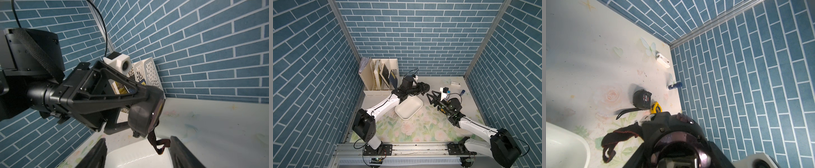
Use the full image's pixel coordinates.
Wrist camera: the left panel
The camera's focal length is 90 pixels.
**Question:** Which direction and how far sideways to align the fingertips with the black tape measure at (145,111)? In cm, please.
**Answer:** right: 1.1 centimetres

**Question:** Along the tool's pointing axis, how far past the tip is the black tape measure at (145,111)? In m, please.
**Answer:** 0.023 metres

